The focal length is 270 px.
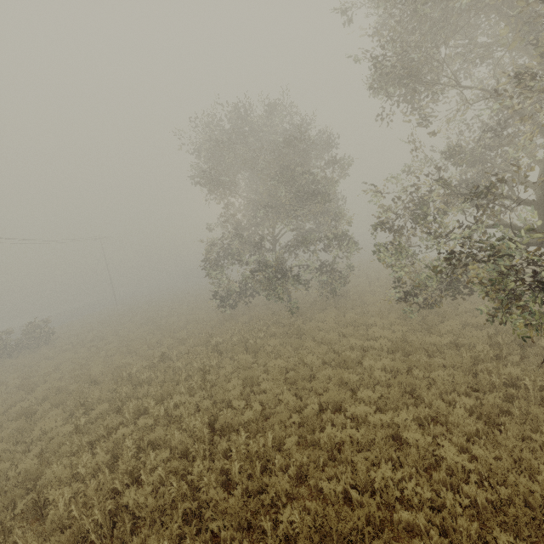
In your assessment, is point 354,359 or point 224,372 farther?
point 224,372

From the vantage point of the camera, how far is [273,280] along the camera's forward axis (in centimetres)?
1602

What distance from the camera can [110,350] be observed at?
17781mm

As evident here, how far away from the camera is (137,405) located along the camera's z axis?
32.6ft

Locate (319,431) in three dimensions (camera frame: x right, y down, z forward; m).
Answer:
(1.24, 4.18, 7.14)

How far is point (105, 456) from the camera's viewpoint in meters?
7.45

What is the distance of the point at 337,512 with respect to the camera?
184 inches

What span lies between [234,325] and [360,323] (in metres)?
7.75

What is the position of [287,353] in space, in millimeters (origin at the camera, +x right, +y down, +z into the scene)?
(715, 3693, 12375)

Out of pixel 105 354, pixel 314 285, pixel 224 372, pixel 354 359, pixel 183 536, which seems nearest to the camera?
pixel 183 536

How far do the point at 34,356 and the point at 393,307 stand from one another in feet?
91.2

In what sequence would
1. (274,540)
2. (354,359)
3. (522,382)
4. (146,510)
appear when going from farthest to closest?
(354,359)
(522,382)
(146,510)
(274,540)

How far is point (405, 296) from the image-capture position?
1150 cm

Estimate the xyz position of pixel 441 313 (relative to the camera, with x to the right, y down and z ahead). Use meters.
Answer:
(8.26, 2.01, 13.24)

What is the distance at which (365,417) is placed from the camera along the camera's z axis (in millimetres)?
7059

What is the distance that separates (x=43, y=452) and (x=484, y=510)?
39.3ft

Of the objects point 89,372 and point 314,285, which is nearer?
point 89,372

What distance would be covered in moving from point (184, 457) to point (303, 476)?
3483 mm

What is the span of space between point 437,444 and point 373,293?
531 inches

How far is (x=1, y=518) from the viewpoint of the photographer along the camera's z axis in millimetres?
6289

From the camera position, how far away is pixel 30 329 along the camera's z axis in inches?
965

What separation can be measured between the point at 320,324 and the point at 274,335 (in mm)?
2641

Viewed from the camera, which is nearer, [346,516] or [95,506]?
[346,516]
